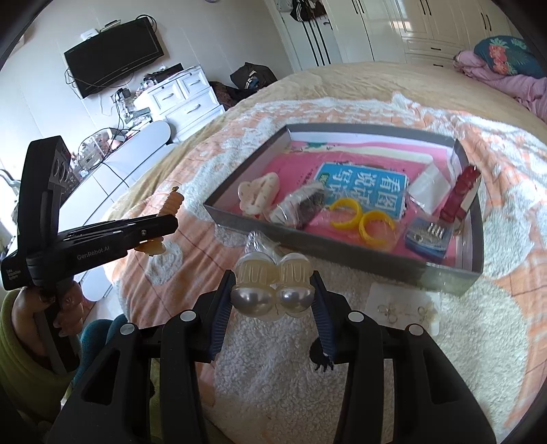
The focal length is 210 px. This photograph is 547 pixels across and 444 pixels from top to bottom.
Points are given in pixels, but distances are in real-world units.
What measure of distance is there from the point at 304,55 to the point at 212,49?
1.636 m

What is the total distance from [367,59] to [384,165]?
2503 millimetres

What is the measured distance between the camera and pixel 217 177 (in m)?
0.362

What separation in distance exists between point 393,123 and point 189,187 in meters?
0.418

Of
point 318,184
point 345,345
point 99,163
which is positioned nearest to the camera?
point 345,345

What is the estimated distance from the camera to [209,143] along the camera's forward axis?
1.712 ft

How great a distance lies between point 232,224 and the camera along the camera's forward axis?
245 mm

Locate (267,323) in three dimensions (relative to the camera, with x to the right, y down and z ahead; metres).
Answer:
(-0.004, 0.084, 0.165)

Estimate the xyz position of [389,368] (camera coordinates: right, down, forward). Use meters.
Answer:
(0.080, 0.097, 0.100)

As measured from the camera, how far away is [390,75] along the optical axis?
2.109 ft

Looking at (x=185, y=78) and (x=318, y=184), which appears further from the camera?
(x=185, y=78)

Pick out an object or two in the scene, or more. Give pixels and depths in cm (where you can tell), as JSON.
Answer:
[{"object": "grey tray", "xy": [342, 251], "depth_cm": 16.4}, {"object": "small blue box", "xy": [427, 236], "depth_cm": 14.5}, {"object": "white earring card", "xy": [403, 307], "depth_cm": 12.3}, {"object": "red watch strap", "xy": [462, 191]}]

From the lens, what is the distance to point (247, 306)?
0.094m

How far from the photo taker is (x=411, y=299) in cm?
12.7

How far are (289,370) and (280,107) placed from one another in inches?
25.81

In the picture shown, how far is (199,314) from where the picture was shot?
0.076 meters

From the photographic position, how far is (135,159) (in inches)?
40.36

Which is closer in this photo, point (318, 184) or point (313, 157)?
point (318, 184)
